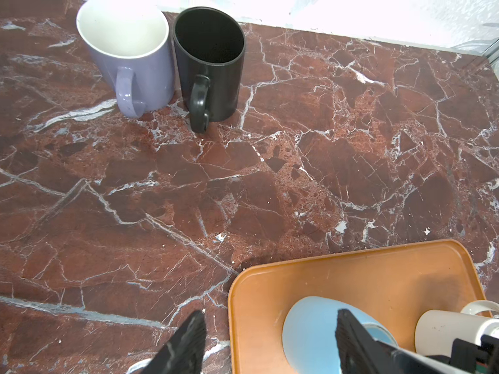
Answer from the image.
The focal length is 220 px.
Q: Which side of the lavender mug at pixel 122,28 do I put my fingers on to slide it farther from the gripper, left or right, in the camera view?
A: right
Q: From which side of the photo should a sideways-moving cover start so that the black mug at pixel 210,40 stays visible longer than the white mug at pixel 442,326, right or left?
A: right
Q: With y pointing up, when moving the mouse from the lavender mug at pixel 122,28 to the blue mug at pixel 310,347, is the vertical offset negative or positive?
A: negative
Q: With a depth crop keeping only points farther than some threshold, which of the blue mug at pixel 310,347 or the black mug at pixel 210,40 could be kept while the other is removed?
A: the black mug
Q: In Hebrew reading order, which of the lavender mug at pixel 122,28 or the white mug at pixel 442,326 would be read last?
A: the lavender mug
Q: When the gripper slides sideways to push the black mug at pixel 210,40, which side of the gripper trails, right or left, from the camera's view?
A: right
